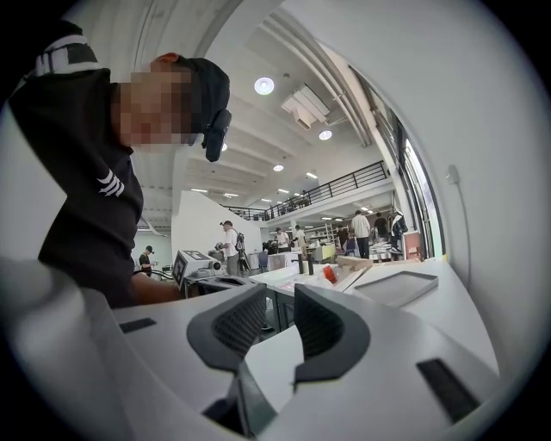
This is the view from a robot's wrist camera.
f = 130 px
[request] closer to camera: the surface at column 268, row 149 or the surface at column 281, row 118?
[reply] The surface at column 281, row 118.
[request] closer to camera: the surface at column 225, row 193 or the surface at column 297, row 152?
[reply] The surface at column 297, row 152.
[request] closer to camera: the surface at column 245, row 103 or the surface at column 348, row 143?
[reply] The surface at column 245, row 103.
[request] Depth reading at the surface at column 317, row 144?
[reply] 9.3 feet.
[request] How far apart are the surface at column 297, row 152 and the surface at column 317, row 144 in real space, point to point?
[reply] 1.9 feet.
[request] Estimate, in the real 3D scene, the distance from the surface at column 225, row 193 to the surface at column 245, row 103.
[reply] 10.0 feet.
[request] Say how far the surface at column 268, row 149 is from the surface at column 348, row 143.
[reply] 6.2 feet.
